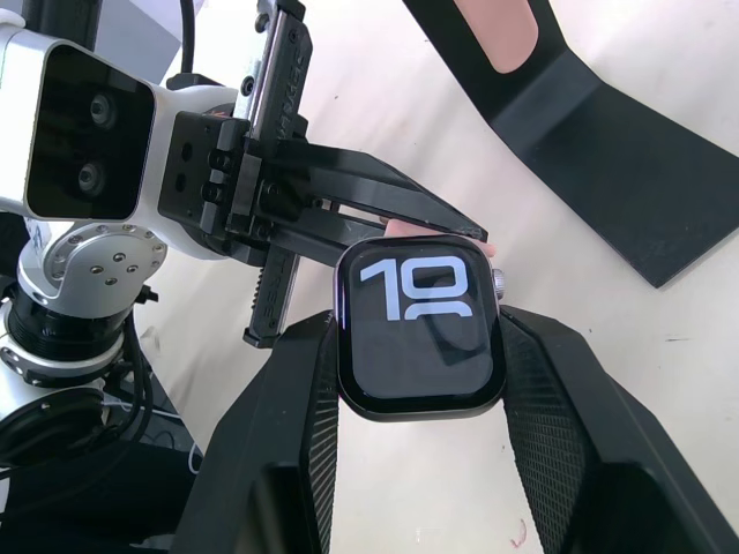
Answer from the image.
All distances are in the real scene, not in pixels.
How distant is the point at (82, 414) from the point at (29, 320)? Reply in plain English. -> Estimated: 79 mm.
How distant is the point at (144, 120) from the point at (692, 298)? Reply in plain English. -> Estimated: 212 mm.
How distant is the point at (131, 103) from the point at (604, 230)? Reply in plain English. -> Estimated: 196 mm.
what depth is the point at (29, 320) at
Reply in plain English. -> The point at (29, 320) sits about 242 mm away.
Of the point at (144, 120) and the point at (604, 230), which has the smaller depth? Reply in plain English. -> I'd say the point at (144, 120).
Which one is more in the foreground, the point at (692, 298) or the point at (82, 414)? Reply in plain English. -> Should be the point at (692, 298).
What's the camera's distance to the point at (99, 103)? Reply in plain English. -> 121 mm, roughly.
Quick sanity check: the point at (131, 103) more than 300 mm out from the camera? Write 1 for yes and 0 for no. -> 0
